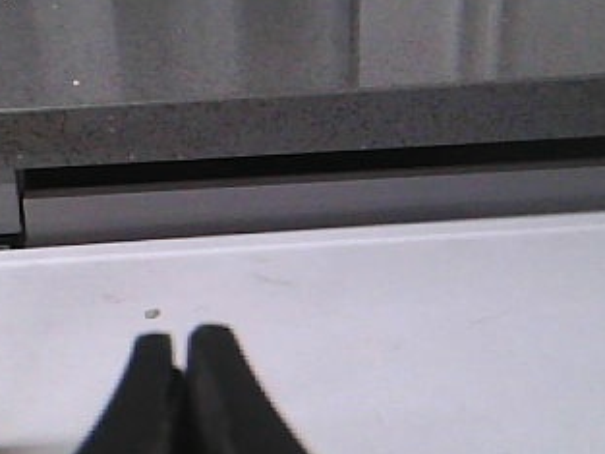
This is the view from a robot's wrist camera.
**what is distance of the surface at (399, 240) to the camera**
It's 608 millimeters away.

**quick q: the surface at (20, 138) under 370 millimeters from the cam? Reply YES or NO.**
NO.

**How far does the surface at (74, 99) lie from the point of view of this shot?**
Depth: 573 millimeters.

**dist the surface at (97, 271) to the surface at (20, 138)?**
Somewhere around 94 millimeters.

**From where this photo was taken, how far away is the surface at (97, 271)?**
The depth is 572 millimeters.

